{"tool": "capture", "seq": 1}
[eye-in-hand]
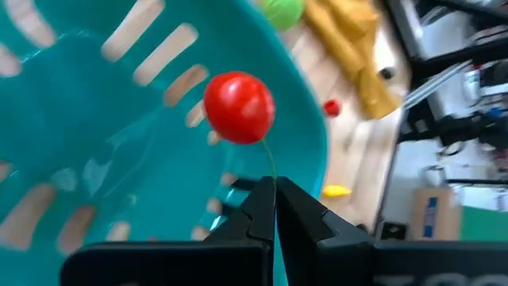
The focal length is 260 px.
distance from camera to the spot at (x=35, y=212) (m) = 0.151
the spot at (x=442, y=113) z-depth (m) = 0.737
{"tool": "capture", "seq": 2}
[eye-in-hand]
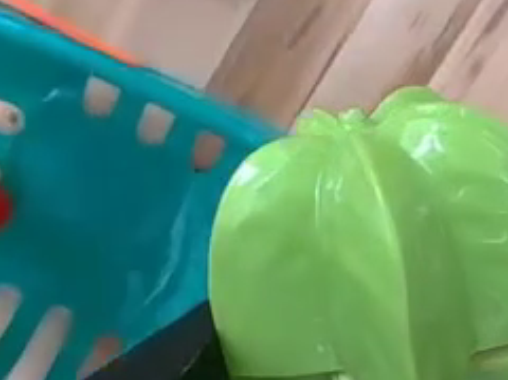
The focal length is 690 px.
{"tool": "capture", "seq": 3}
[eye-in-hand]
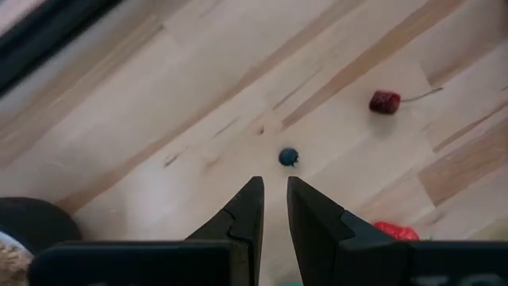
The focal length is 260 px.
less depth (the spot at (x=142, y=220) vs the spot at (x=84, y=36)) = spot at (x=84, y=36)
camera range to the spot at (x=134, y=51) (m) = 0.182
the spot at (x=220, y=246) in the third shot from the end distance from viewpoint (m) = 0.035
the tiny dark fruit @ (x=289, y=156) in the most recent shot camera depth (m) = 0.195
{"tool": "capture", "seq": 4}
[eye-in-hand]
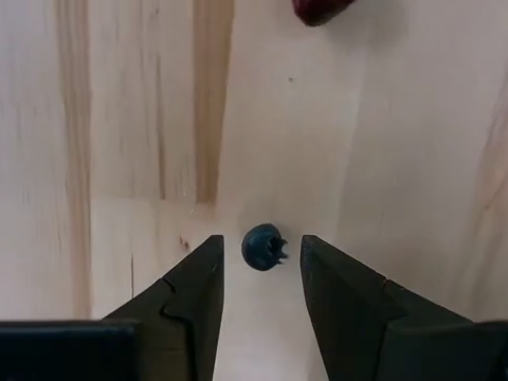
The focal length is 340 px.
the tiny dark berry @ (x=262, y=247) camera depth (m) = 0.115
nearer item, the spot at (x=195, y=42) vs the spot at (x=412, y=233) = spot at (x=195, y=42)
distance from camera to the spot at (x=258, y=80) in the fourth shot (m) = 0.110
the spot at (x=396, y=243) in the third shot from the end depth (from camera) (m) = 0.082
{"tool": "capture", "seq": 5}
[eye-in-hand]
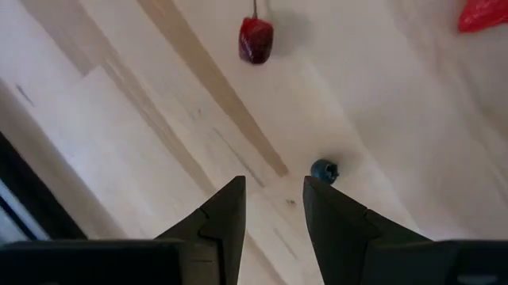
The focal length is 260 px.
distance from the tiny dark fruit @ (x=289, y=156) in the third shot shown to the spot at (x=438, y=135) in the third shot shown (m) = 0.124
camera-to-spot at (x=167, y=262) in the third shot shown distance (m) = 0.035
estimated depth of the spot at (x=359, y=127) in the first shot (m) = 0.438
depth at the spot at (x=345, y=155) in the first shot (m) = 0.397
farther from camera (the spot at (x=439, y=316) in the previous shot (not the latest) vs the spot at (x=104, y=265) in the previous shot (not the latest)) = spot at (x=104, y=265) in the previous shot (not the latest)
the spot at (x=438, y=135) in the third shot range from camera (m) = 0.207
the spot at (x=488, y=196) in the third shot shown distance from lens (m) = 0.220
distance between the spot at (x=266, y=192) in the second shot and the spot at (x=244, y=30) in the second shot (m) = 0.238
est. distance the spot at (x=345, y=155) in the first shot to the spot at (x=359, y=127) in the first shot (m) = 0.074
